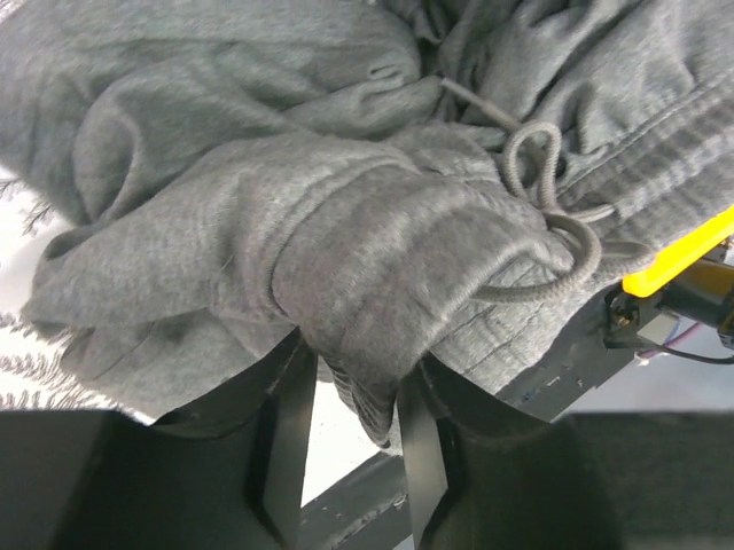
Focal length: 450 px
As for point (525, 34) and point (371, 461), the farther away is point (371, 461).
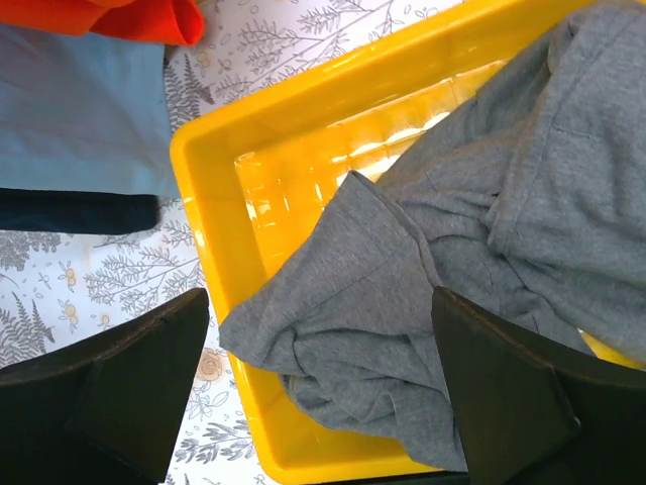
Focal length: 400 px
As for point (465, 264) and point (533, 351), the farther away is point (465, 264).
